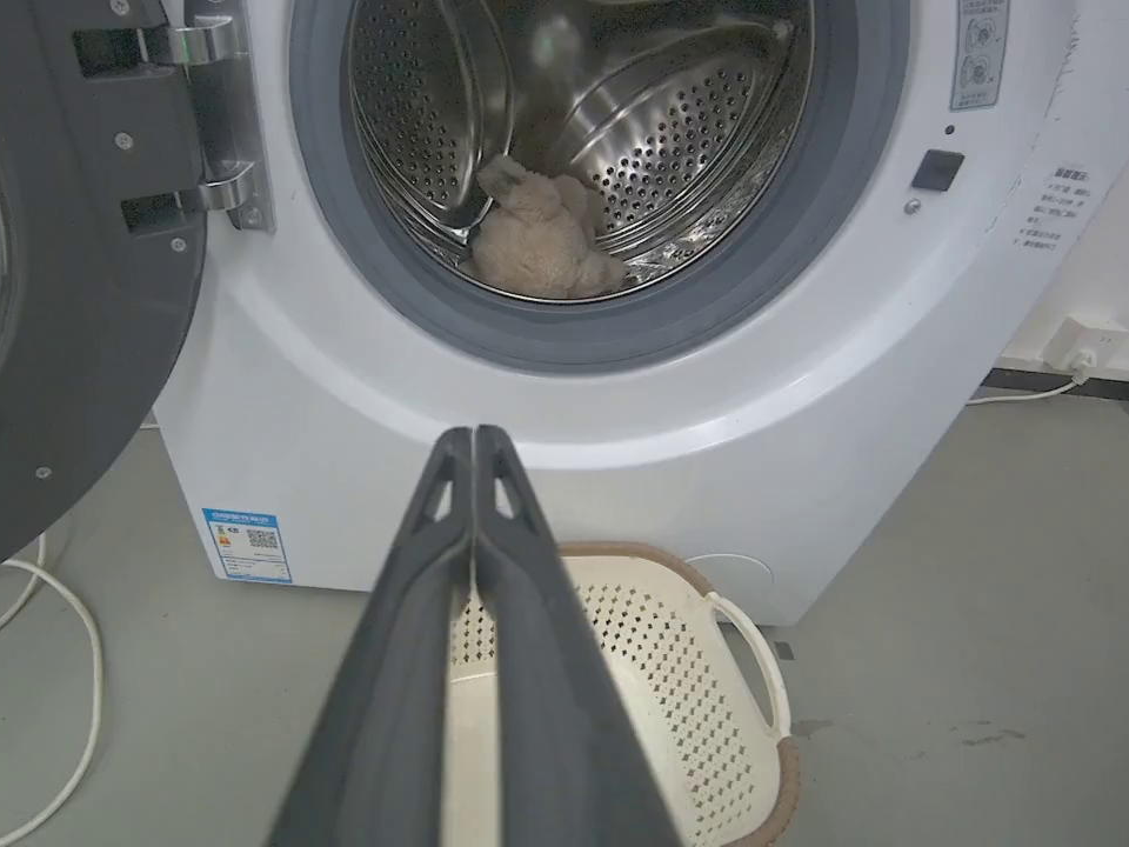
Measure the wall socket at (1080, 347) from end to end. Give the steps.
Physical size: about 10.5 cm
Endpoints: (1064, 370), (1103, 317)
Size in pixels = sqrt((1103 - 1064)^2 + (370 - 317)^2) = 66 px
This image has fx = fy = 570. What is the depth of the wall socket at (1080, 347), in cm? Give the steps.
Distance from the camera = focal length * physical size / size in pixels = 570 * 10.5 / 66 = 90.7 cm
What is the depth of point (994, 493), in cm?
79.9
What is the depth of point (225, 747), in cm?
49.5
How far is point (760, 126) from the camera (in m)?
0.645
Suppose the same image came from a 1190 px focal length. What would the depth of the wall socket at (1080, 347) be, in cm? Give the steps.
Distance from the camera = focal length * physical size / size in pixels = 1190 * 10.5 / 66 = 189.3 cm
